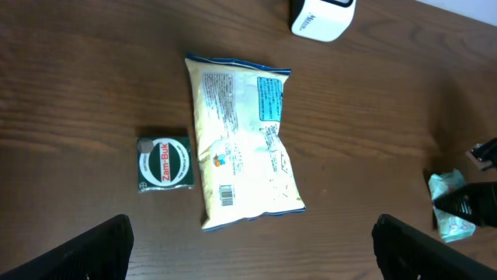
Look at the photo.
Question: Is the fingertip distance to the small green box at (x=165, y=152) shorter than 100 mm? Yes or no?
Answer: No

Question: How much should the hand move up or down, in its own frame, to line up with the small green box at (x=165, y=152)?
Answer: Down: 70 mm

